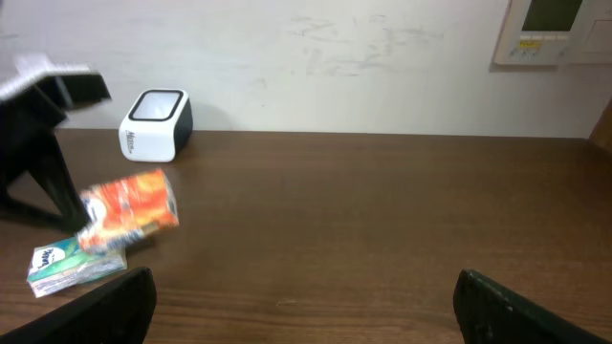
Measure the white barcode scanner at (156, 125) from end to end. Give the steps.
Actual size ≈ 11.5 cm
Edge pixels: (120, 125), (191, 125)
Size in pixels = 191 - 120 = 71 px
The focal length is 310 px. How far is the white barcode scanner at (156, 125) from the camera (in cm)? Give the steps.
Depth = focal length × actual size / size in pixels = 310 × 11.5 / 71 = 50.2 cm
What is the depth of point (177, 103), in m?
0.529
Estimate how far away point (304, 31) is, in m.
0.538
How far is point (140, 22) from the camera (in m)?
0.536
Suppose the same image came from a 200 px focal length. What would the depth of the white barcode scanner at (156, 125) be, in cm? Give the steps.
Depth = focal length × actual size / size in pixels = 200 × 11.5 / 71 = 32.4 cm
